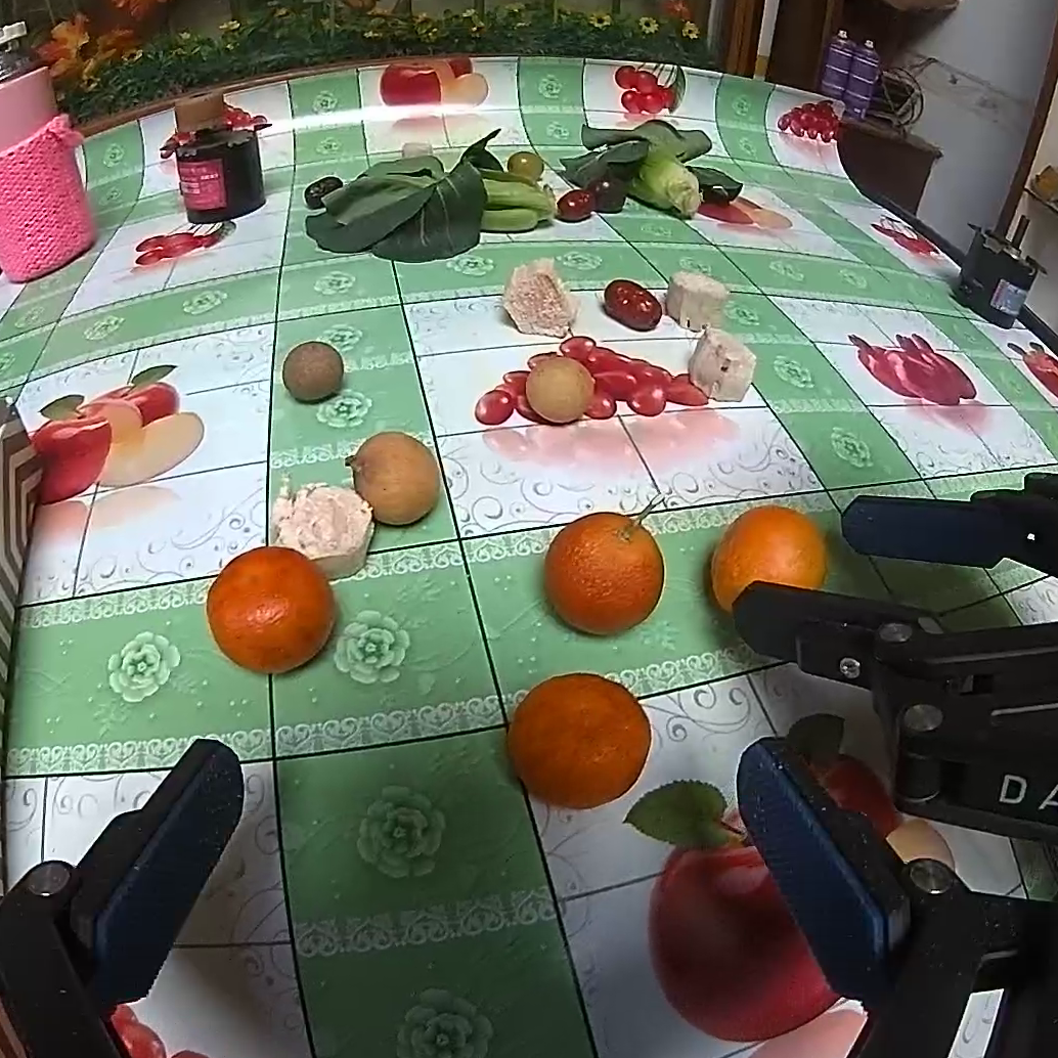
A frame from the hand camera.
the orange at x=578, y=737 real width - 3.0 centimetres
camera-nearest of the dark jar and the orange at x=578, y=737 - The orange
depth to the pink bottle - 26.3 centimetres
